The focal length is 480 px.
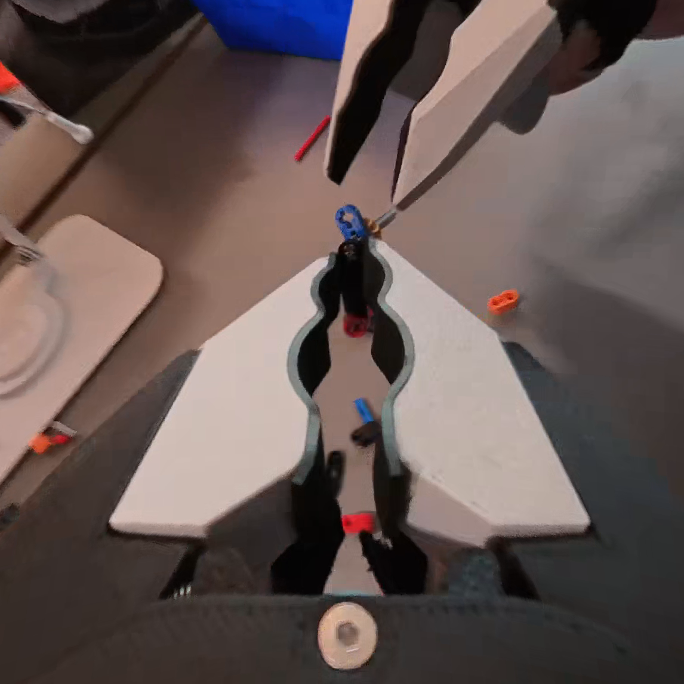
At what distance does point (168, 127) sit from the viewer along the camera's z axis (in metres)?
0.454

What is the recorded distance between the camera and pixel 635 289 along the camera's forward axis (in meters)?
0.237

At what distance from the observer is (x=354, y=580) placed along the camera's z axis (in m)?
0.230

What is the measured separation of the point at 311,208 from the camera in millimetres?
341

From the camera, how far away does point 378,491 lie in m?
0.083

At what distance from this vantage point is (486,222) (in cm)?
28.4

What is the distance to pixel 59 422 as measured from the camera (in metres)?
0.337

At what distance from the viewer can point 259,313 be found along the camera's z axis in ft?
0.339

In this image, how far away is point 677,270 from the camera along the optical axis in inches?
9.18
